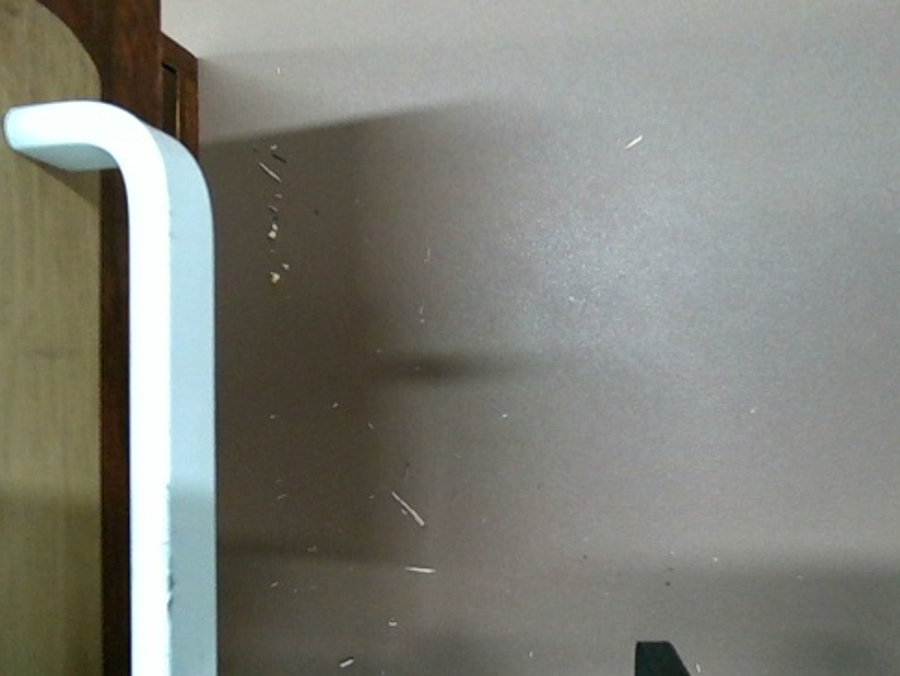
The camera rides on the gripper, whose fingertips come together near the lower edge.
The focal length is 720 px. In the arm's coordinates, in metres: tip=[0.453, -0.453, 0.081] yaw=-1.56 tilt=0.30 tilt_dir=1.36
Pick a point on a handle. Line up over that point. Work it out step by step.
Handle: pixel (80, 136)
Going straight down, the gripper lands at: (522, 562)
Offset right in the image ≈ -0.037 m
Offset up in the image ≈ 0.106 m
Image right, in the arm's axes = (cos(yaw), sin(yaw)) = (cos(-1.56), sin(-1.56)) = (0.011, -1.000)
Image up, in the arm's axes = (-sin(yaw), cos(yaw)) = (1.000, 0.011)
Move = offset right × image right + offset up × image up = -0.037 × (0.011, -1.000) + 0.106 × (1.000, 0.011) = (0.106, 0.038) m
New position = tip + move = (0.453, -0.453) + (0.106, 0.038) = (0.559, -0.415) m
Length of the move = √(0.106² + 0.038²) = 0.113 m
Lined up already (within 0.02 m)? 0.113 ≥ 0.02, so no
